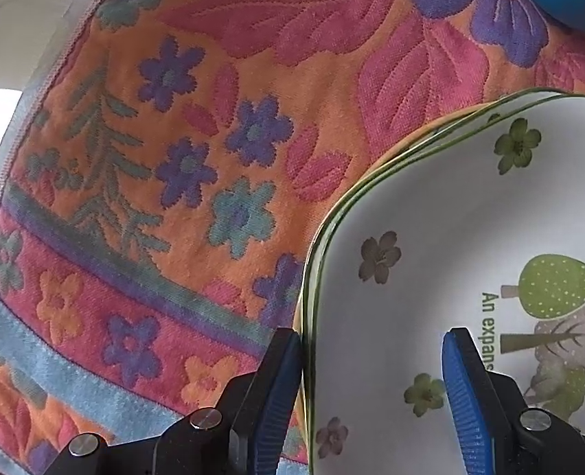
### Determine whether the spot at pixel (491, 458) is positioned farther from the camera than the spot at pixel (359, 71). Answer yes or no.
No

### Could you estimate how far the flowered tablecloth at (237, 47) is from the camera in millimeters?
Roughly 162 mm

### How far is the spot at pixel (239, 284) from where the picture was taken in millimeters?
Roughly 160 mm

